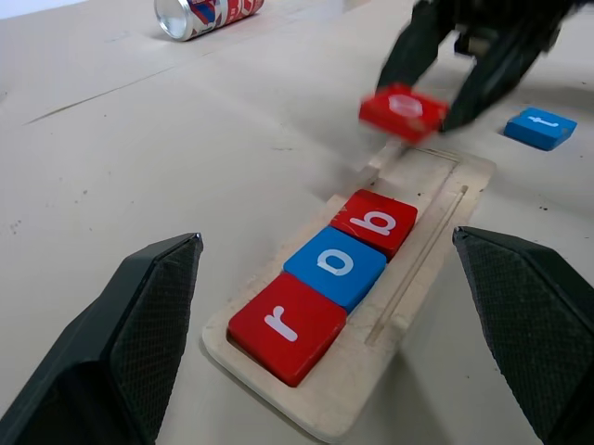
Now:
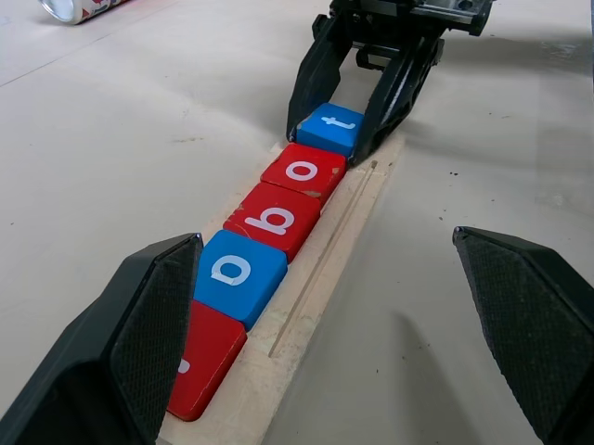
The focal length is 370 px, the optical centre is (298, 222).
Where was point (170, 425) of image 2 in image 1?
[275, 387]
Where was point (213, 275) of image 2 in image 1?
[318, 264]
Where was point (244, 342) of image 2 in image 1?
[343, 327]
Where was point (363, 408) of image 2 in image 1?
[455, 406]
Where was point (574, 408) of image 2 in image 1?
on the gripper
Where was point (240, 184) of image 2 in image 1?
[335, 192]
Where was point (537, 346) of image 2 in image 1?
on the gripper
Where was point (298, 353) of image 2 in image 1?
[392, 346]
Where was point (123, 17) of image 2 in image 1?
[227, 38]
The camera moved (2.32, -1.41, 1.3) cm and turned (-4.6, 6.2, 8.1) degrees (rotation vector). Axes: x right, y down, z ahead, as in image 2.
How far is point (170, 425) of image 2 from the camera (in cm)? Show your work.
Match in image 1: (275, 387)
Lens distortion: small
Corrected for the turn = (275, 387) rotated by (4.6, -6.2, -8.1) degrees = (257, 358)
Parallax in x = 257 − 170 = 87 px
Pixels from centre = 257 − 298 = -41 px
Depth = (focal length × move right − pixels from centre × move ahead) / parallax = (370 × 2.32 − (-41) × 1.3) / 87 = (858.4 − (-53.3)) / 87 = 911.7 / 87 = 10.5 cm
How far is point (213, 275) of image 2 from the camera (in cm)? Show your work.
Match in image 1: (318, 264)
Lens distortion: small
Corrected for the turn = (318, 264) rotated by (4.6, -6.2, -8.1) degrees = (282, 234)
Parallax in x = 282 − 213 = 69 px
Pixels from centre = 282 − 298 = -16 px
Depth = (focal length × move right − pixels from centre × move ahead) / parallax = (370 × 2.32 − (-16) × 1.3) / 69 = (858.4 − (-20.8)) / 69 = 879.2 / 69 = 12.7 cm
